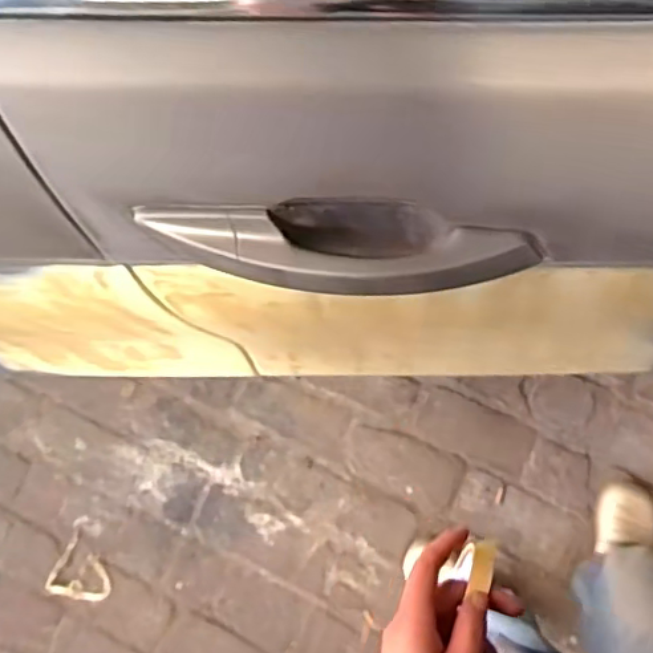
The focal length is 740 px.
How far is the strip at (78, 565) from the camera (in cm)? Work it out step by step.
Endpoints: (84, 517), (84, 602)
True size: about 17.1 cm
Size in pixels = 602 - 517 = 85 px
Depth = focal length * true size / size in pixels = 740 * 17.1 / 85 = 148.9 cm
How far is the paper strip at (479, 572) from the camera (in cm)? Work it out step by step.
Endpoints: (489, 539), (482, 605)
True size: about 4.6 cm
Size in pixels = sqrt((489 - 482)^2 + (605 - 539)^2) = 66 px
Depth = focal length * true size / size in pixels = 740 * 4.6 / 66 = 51.6 cm
